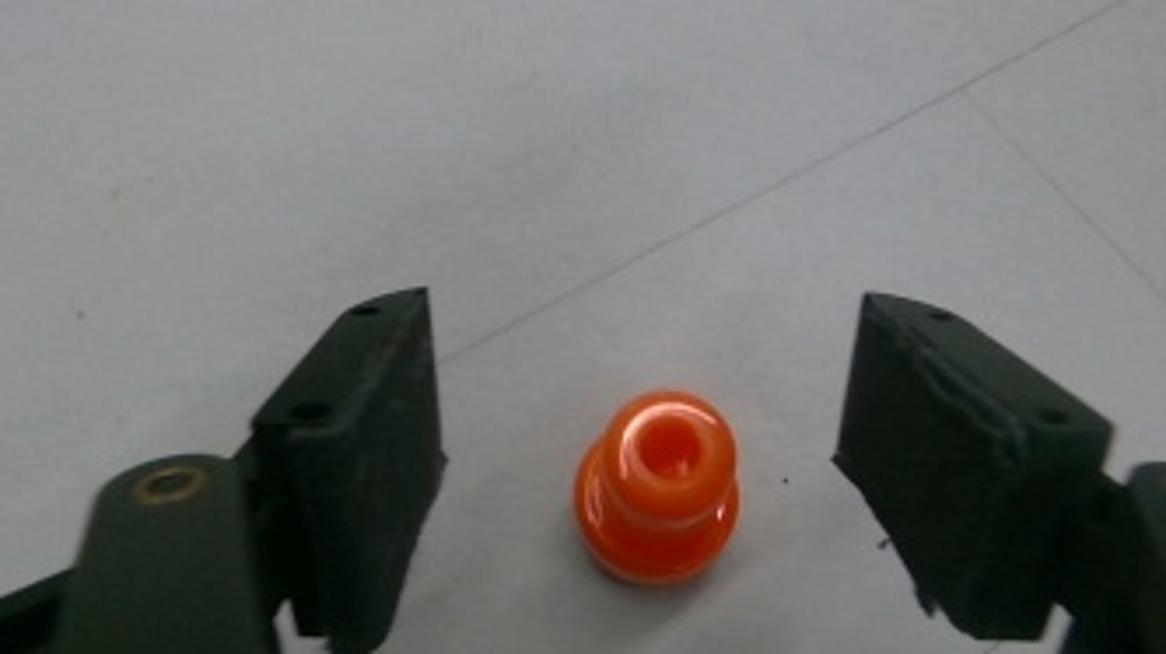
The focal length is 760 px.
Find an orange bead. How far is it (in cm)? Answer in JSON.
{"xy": [656, 498], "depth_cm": 11.0}
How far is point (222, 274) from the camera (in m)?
0.145
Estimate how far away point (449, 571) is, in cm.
12.5
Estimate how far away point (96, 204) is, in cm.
15.1
